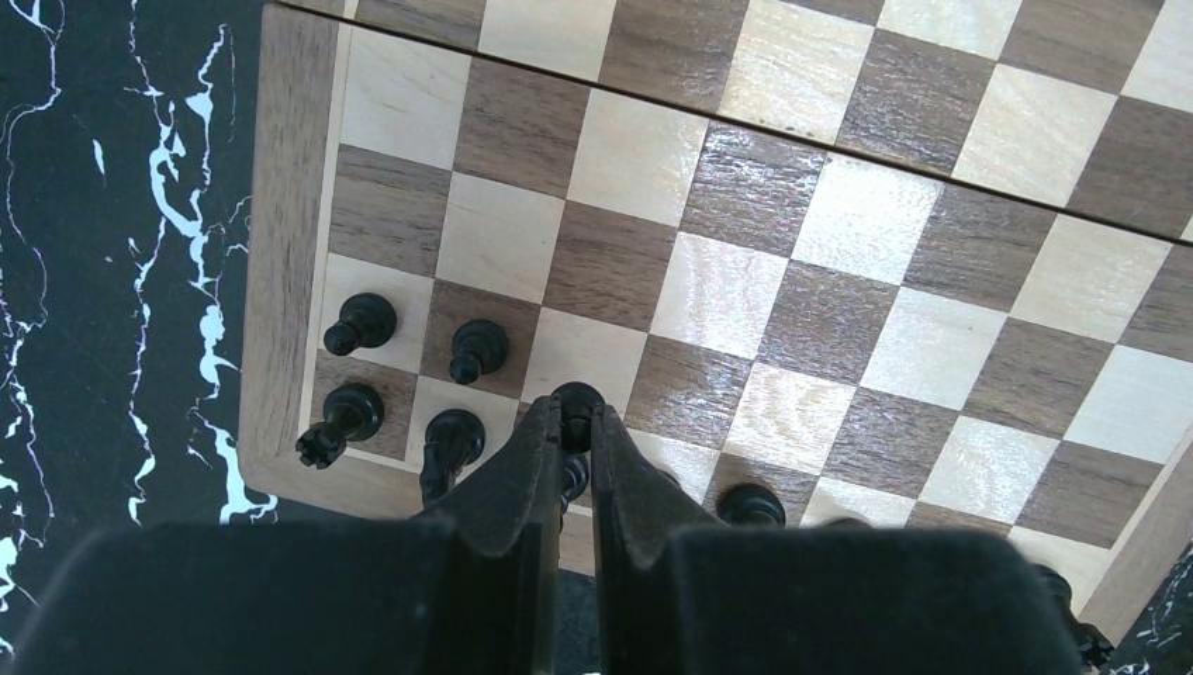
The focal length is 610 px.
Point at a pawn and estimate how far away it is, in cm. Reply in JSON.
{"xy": [366, 326], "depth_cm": 16.4}
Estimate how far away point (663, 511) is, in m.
0.081
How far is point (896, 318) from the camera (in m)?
0.164
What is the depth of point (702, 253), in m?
0.162
